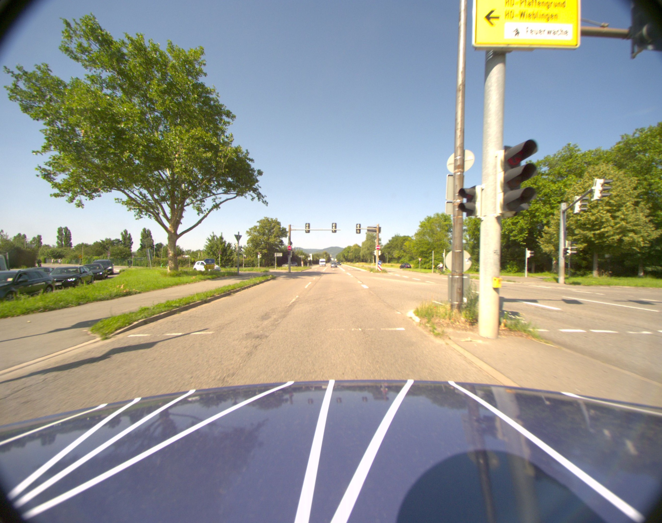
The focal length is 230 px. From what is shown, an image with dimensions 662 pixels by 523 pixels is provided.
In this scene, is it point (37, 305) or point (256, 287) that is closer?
point (37, 305)

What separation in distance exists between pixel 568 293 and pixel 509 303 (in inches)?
302

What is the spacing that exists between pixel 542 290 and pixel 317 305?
15042 mm

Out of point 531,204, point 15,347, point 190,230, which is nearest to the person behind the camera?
point 531,204

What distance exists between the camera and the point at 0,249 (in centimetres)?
3332

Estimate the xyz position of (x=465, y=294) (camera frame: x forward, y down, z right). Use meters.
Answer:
(5.71, 0.74, 3.28)

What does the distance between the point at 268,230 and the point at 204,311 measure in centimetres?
4882

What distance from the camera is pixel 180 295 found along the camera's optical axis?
37.9 feet

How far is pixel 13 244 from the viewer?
3669 centimetres

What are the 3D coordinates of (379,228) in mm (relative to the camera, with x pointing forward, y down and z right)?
(31914, -4893, 6423)

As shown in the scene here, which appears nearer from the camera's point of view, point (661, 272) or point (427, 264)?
point (661, 272)

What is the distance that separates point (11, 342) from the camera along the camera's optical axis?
5.34m

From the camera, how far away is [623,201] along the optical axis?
1802cm

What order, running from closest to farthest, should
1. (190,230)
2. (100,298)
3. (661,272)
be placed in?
(100,298), (190,230), (661,272)

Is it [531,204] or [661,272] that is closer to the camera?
[531,204]

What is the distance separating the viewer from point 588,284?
1767 centimetres

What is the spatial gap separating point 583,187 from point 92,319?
3300 centimetres

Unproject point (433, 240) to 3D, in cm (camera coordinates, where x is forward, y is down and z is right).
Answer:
(5531, -561, 2405)

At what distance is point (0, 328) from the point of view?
254 inches

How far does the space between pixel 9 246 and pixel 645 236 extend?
76.1 metres

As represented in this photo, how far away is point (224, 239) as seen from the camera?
162 ft

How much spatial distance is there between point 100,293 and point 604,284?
3194 centimetres

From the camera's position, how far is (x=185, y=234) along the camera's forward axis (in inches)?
758
